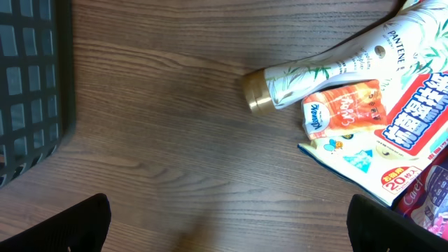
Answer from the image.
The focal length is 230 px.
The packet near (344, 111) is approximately 5cm in width.
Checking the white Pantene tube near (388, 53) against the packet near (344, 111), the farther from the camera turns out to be the packet.
